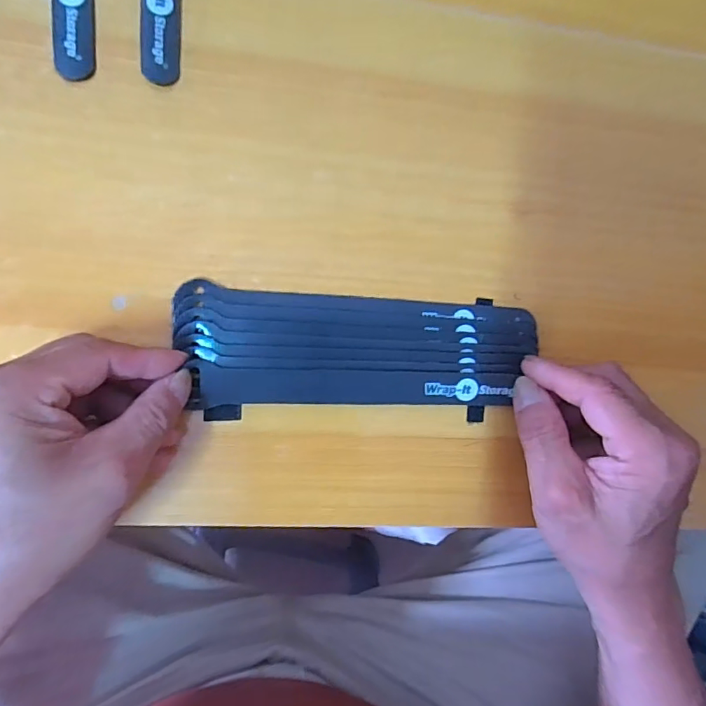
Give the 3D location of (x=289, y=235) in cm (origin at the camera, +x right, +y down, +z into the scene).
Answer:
(-3.5, -6.4, 27.1)

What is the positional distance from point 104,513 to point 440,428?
174 millimetres

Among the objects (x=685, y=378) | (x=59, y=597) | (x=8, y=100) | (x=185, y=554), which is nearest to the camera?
(x=8, y=100)

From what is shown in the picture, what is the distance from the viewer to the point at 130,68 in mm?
257

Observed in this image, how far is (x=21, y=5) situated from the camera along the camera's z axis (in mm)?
252

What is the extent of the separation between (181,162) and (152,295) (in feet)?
0.237

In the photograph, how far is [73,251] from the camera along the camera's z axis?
0.254m

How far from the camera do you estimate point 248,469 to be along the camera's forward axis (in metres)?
0.265

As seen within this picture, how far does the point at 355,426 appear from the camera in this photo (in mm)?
277

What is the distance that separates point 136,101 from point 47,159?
5.4 centimetres

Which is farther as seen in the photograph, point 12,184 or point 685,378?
point 685,378

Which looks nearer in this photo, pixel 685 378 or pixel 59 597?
pixel 59 597

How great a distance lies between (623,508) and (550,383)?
67 millimetres

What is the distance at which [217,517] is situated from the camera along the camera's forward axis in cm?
25.7

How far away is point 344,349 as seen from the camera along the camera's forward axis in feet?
0.898

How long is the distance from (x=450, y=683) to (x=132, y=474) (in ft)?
1.000

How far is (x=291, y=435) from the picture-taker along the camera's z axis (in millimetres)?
271

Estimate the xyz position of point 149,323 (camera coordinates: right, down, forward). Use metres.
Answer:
(-0.106, -0.015, 0.257)

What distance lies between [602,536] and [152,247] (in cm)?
26.5

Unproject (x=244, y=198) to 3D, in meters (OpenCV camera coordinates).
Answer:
(-0.059, -0.084, 0.267)

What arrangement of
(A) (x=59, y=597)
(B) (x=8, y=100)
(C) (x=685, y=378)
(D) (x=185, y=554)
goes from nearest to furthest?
(B) (x=8, y=100) → (A) (x=59, y=597) → (D) (x=185, y=554) → (C) (x=685, y=378)

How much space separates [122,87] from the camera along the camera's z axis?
0.846ft

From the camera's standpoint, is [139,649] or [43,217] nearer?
[43,217]
